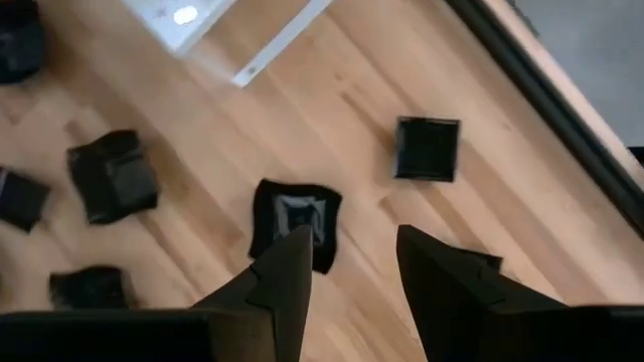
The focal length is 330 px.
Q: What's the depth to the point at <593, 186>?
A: ~0.329 m
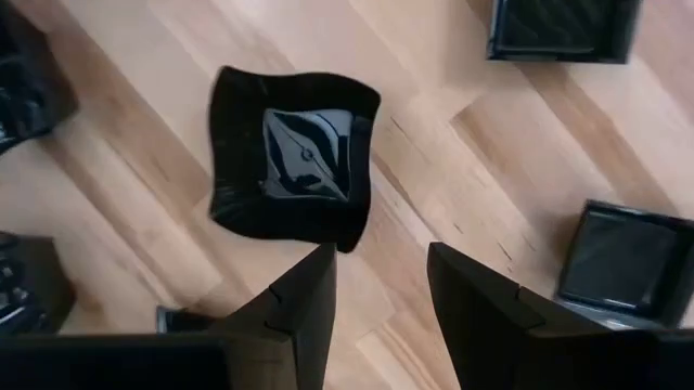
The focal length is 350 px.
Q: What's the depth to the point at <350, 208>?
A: ~0.213 m
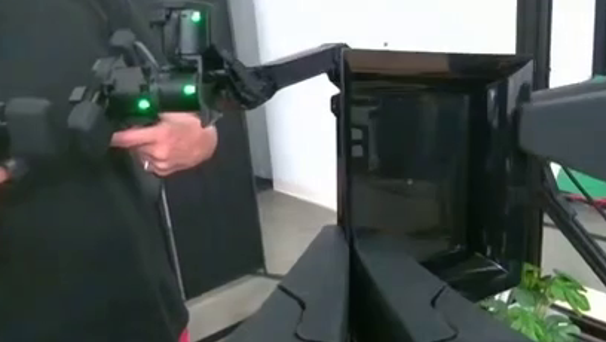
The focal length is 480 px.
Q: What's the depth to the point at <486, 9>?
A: ~2.829 m
